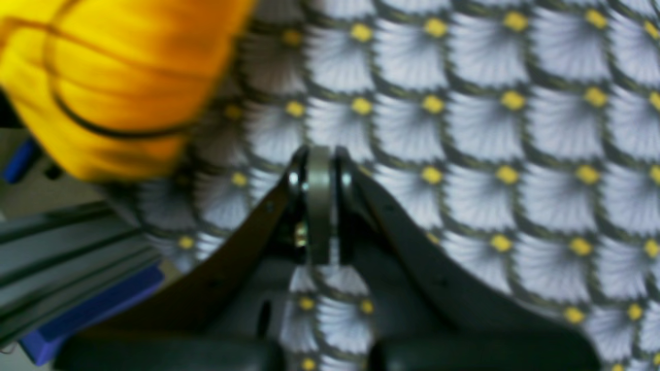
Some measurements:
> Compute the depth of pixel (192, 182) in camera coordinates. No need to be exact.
Close to 12 cm.
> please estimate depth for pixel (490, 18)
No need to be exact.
10 cm, roughly.
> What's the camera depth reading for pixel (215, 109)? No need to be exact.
I'd estimate 12 cm.
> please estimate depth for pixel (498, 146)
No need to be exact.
Roughly 11 cm from the viewpoint.
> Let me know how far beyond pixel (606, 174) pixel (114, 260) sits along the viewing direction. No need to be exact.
Pixel (114, 260) sits 12 cm further back.
